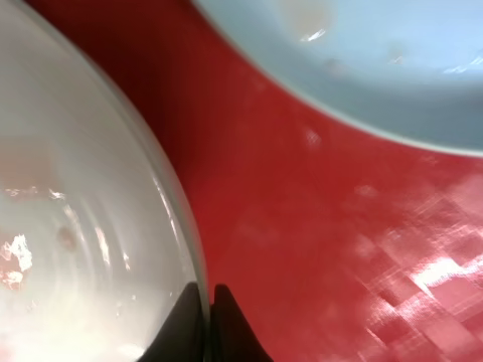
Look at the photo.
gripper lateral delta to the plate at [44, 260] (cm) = left: 5.8
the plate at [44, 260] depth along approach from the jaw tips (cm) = 2.1
